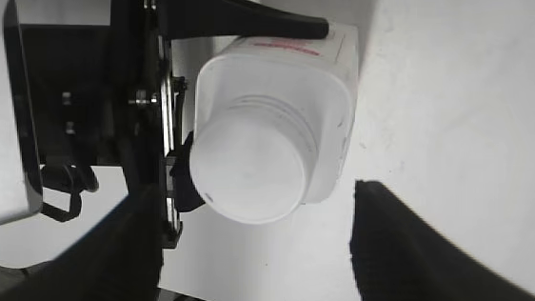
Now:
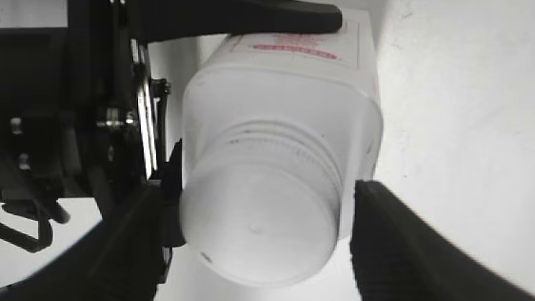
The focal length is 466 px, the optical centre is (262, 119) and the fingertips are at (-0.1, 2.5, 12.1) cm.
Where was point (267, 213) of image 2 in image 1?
[256, 160]
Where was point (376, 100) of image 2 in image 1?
[349, 87]
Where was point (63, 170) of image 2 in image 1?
[99, 135]
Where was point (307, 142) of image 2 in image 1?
[288, 111]
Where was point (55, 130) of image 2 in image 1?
[96, 102]
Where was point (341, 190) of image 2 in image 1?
[315, 150]
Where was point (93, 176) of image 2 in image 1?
[122, 147]
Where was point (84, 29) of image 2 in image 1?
[122, 27]
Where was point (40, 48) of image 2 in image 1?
[87, 40]
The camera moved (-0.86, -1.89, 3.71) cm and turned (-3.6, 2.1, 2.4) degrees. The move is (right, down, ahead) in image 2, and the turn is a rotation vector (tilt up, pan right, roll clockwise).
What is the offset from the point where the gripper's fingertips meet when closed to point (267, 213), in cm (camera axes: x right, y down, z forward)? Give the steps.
Same point in image 1: (256, 160)
Lens distortion: small
With the camera's turn undone = (256, 160) rotated by (3.6, -2.1, -2.4) degrees = (240, 131)
Disparity in y = 131 − 213 = -82 px
Pixels from centre = 131 − 119 = 12 px
Depth = (focal length × move down − pixels from centre × move ahead) ÷ disparity = (466 × (-1.89) − 12 × 3.71) ÷ (-82) = (-880.74 − 44.52) ÷ (-82) = -925.26 ÷ (-82) = 11.3 cm
Right of the camera = (x − centre x) × depth ÷ focal length = (267 − 262) × 11.3 ÷ 466 = 0.1 cm
Down from the camera = (y − centre y) × depth ÷ focal length = (213 − 119) × 11.3 ÷ 466 = 2.3 cm
Offset = (right, down, depth) − fingertips = (0.1, 2.3, 11.3) − (-0.1, 2.5, 12.1) = (0.2, -0.2, -0.8) cm
If I closed now, would that point be between the fingertips? yes
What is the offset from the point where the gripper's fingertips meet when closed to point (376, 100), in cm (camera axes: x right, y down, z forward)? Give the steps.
Same point in image 1: (349, 87)
Lens distortion: small
With the camera's turn undone = (349, 87) rotated by (3.6, -2.1, -2.4) degrees = (330, 54)
Disparity in x = 330 − 376 = -46 px
Pixels from centre = 330 − 262 = 68 px
Depth = (focal length × move right − pixels from centre × move ahead) ÷ disparity = (466 × (-0.86) − 68 × 3.71) ÷ (-46) = (-400.76 − 252.28) ÷ (-46) = -653.04 ÷ (-46) = 14.2 cm
Right of the camera = (x − centre x) × depth ÷ focal length = (376 − 262) × 14.2 ÷ 466 = 3.5 cm
Down from the camera = (y − centre y) × depth ÷ focal length = (100 − 119) × 14.2 ÷ 466 = -0.6 cm
Offset = (right, down, depth) − fingertips = (3.5, -0.6, 14.2) − (-0.1, 2.5, 12.1) = (3.6, -3.1, 2.1) cm
If I closed now, would that point be between the fingertips? no
